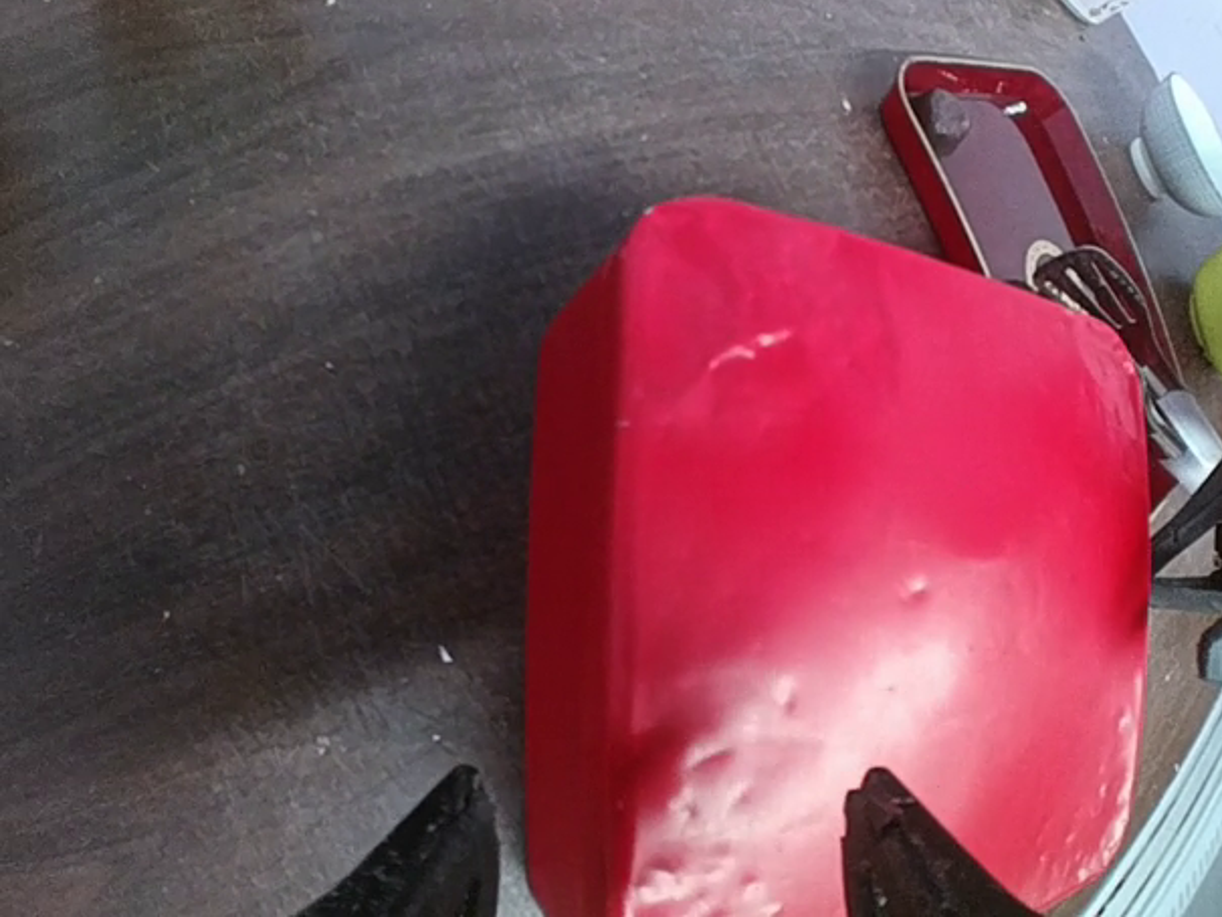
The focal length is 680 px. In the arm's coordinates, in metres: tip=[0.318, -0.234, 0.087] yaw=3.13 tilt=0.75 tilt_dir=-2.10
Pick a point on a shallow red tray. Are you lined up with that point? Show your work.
Shallow red tray: at (1025, 184)
Spot straight below the gripper: (636, 782)
Offset right in the picture ≈ 0.236 m
Offset up in the picture ≈ 0.232 m
Picture right, in the arm's axes = (cos(yaw), sin(yaw)) = (cos(3.13), sin(3.13)) = (-1.000, 0.012)
Picture up, in the arm's axes = (-sin(yaw), cos(yaw)) = (-0.012, -1.000)
Move = offset right · picture right + offset up · picture up = 0.236 · (-1.000, 0.012) + 0.232 · (-0.012, -1.000) = (-0.239, -0.229) m
Goal = tip + move = (0.318, -0.234) + (-0.239, -0.229) = (0.079, -0.463) m
Length of the move = √((-0.239)² + (-0.229)²) = 0.331 m
Lined up (within 0.02 m)? 0.331 ≥ 0.02, so no
